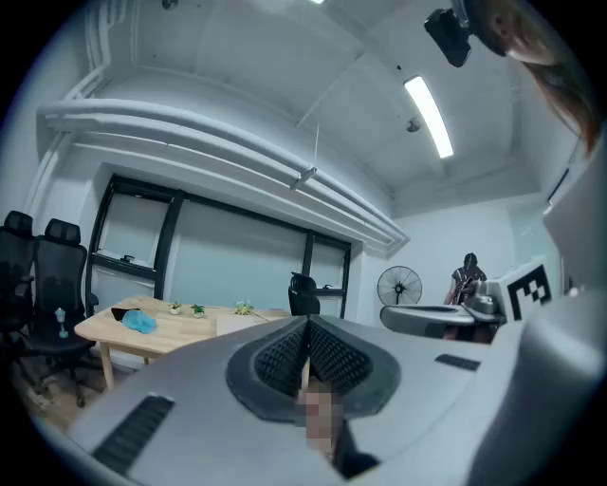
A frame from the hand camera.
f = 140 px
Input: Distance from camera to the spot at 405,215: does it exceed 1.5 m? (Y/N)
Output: Y
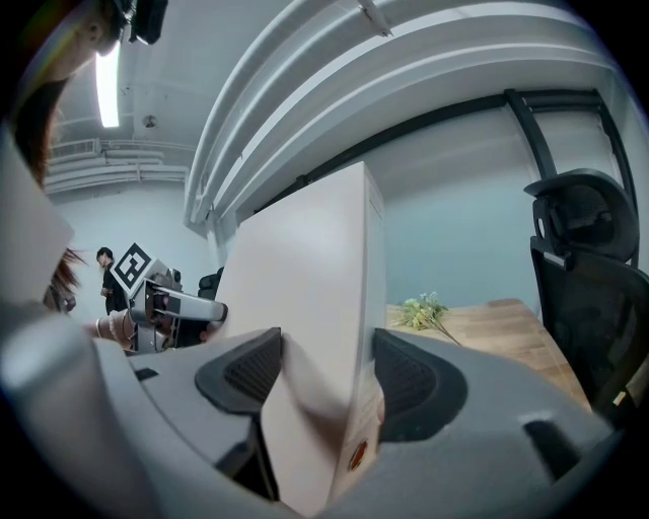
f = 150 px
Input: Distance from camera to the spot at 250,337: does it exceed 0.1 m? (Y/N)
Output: N
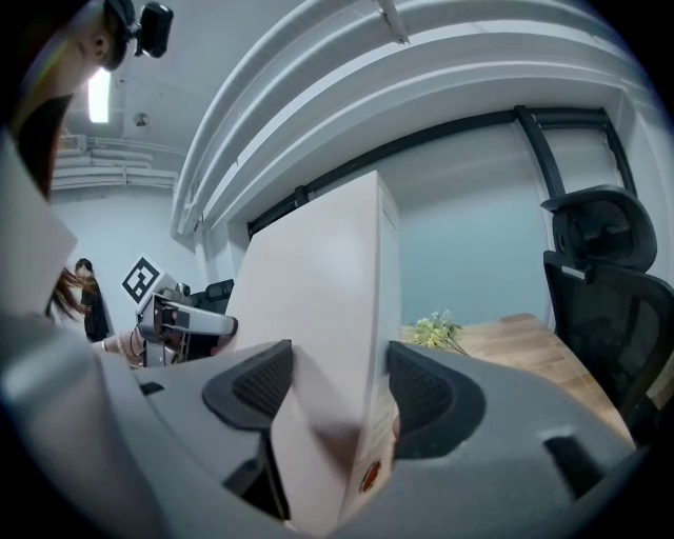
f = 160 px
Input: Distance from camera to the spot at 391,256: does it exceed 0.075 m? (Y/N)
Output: Y
